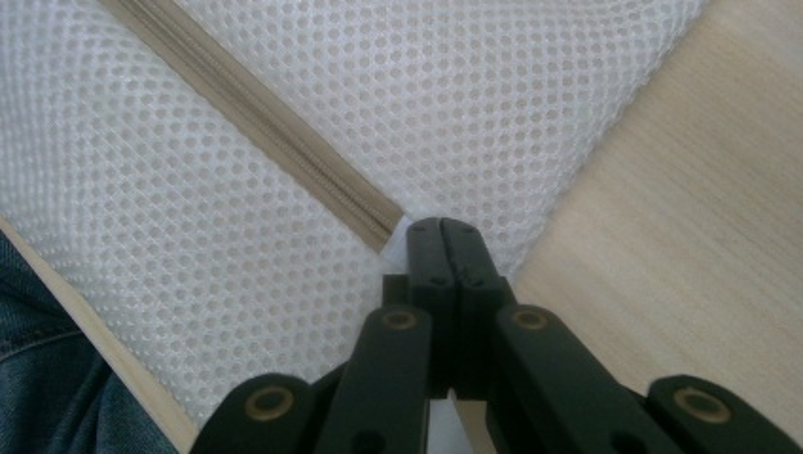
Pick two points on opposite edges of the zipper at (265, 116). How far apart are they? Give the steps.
Physical size ≈ 1.2 cm
Endpoints: (246, 137), (281, 100)
Apparent size = √((281 − 246)² + (137 − 100)²) = 51 px
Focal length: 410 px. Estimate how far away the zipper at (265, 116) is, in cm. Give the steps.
Distance from the camera = focal length × physical size / apparent size = 410 × 1.2 / 51 = 9.6 cm
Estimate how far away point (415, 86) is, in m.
0.097
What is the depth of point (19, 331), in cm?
18.9
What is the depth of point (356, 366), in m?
0.056
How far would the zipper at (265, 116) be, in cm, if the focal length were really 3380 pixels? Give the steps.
Distance from the camera = focal length × physical size / apparent size = 3380 × 1.2 / 51 = 79.5 cm
